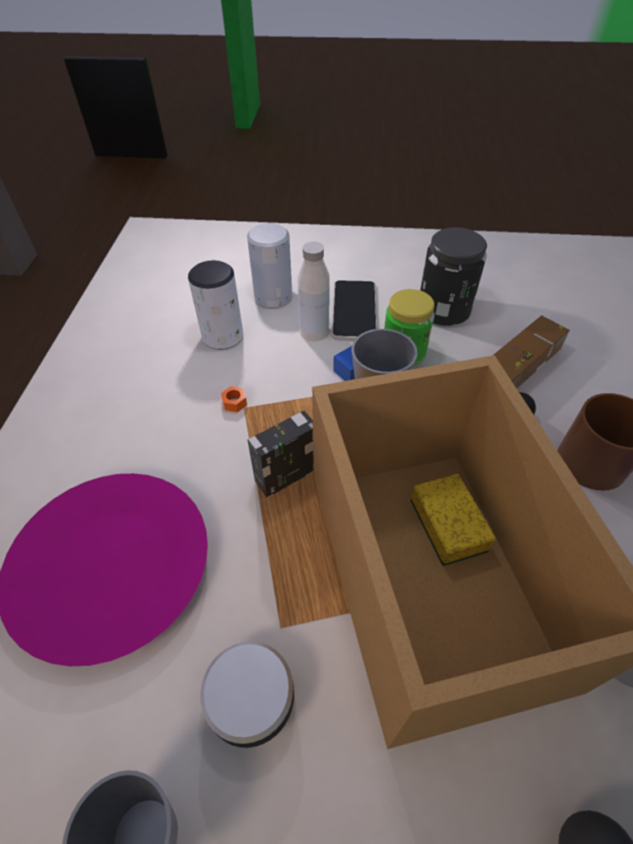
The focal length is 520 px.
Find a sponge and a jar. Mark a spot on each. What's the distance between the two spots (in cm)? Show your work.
Sponge: pixel (452, 519), depth ≈ 57.7 cm
Jar: pixel (453, 273), depth ≈ 76.0 cm
Offset in the image plane ≈ 33.2 cm
Depth offset = 76.0 - 57.7 = 18.3 cm
Straight-line distance = √(offset in the image plane² + depth offset²) = √(33.2² + 18.3²) = 37.9 cm
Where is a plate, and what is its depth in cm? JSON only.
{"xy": [102, 569], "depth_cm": 57.7}
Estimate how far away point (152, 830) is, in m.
0.431
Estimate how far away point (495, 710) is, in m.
0.433
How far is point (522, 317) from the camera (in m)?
0.856
